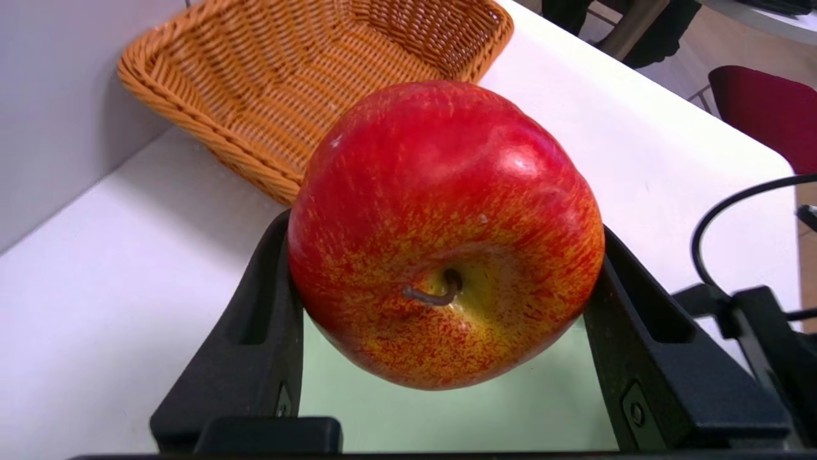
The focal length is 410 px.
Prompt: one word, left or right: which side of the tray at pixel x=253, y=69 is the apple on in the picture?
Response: Right

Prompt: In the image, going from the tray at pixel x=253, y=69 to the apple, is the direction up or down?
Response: Down

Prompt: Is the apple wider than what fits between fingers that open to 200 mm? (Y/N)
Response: N

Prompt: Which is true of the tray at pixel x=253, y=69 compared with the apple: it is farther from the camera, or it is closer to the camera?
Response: Farther

